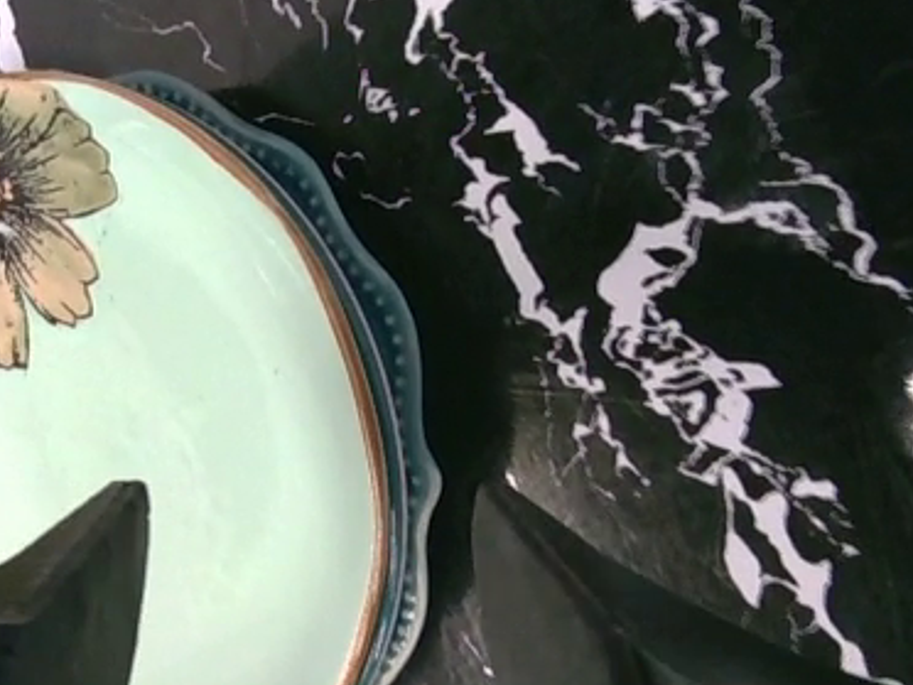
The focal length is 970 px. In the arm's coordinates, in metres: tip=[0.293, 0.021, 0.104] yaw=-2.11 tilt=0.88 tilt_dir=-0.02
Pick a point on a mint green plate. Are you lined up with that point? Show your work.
Mint green plate: at (67, 295)
Going straight down, the gripper lands at: (510, 413)
Offset right in the picture ≈ -0.112 m
Offset up in the picture ≈ 0.026 m
Picture right, in the arm's axes = (cos(yaw), sin(yaw)) = (cos(-2.11), sin(-2.11)) = (-0.513, -0.858)
Picture up, in the arm's axes = (-sin(yaw), cos(yaw)) = (0.858, -0.513)
Move = offset right × picture right + offset up × picture up = -0.112 × (-0.513, -0.858) + 0.026 × (0.858, -0.513) = (0.080, 0.083) m
Target = tip + move = (0.293, 0.021) + (0.080, 0.083) = (0.373, 0.104) m
Distance to move = √(0.080² + 0.083²) = 0.115 m
Lined up (within 0.02 m)? 0.115 ≥ 0.02, so no
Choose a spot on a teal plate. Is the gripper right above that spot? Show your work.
Teal plate: at (389, 337)
Going straight down, the gripper lands at: (510, 413)
Offset right in the picture ≈ -0.019 m
Offset up in the picture ≈ 0.019 m
Picture right, in the arm's axes = (cos(yaw), sin(yaw)) = (cos(-2.11), sin(-2.11)) = (-0.513, -0.858)
Picture up, in the arm's axes = (-sin(yaw), cos(yaw)) = (0.858, -0.513)
Move = offset right × picture right + offset up × picture up = -0.019 × (-0.513, -0.858) + 0.019 × (0.858, -0.513) = (0.026, 0.007) m
Target = tip + move = (0.293, 0.021) + (0.026, 0.007) = (0.319, 0.028) m
Distance to move = √(0.026² + 0.007²) = 0.027 m
Lined up (within 0.02 m)? 0.027 ≥ 0.02, so no
